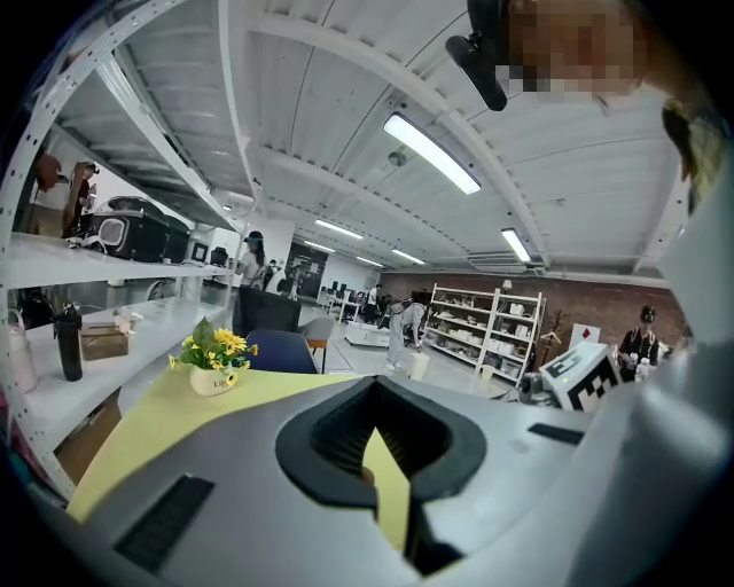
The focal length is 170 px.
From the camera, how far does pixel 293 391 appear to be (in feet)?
1.638

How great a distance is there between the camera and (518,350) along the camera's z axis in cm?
289.6

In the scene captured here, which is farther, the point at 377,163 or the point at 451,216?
the point at 451,216

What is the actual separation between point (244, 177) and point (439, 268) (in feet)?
17.518

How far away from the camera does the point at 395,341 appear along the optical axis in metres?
2.789

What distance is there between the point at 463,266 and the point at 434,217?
2300 millimetres

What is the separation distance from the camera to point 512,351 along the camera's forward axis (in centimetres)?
298.6

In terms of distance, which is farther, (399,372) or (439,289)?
(439,289)

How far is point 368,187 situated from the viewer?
9.093 ft

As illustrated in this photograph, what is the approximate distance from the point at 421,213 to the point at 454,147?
1678 millimetres

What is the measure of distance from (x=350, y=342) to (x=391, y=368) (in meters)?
1.152

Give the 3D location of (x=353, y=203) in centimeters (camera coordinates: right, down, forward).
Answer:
(-34.9, -188.5, 341.8)

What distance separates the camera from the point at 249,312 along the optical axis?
1123 mm

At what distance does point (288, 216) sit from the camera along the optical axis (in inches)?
188.90

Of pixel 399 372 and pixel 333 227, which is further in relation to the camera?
pixel 333 227

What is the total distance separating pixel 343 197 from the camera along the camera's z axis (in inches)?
128.62

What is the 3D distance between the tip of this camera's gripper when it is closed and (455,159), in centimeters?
196.0

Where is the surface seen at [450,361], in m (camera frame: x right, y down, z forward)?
(1.964, 1.712, 3.879)

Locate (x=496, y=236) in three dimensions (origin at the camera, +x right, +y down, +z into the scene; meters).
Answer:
(2.521, -1.119, 2.945)

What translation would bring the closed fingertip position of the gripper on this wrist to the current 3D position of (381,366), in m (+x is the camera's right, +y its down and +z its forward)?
(0.182, 1.221, 2.726)

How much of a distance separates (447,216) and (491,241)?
1220 millimetres

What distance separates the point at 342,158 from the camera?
7.101 ft

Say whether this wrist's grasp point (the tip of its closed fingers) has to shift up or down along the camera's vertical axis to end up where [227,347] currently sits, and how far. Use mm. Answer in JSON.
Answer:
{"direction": "down", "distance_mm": 88}

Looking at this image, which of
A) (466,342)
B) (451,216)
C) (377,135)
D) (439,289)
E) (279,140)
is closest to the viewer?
(377,135)

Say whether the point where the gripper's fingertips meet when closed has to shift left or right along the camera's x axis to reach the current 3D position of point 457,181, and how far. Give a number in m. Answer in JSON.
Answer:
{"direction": "right", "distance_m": 0.922}

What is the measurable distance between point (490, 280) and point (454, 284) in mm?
1064

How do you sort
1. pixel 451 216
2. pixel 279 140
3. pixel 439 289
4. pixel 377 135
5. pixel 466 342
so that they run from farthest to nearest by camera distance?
pixel 439 289 → pixel 466 342 → pixel 451 216 → pixel 279 140 → pixel 377 135
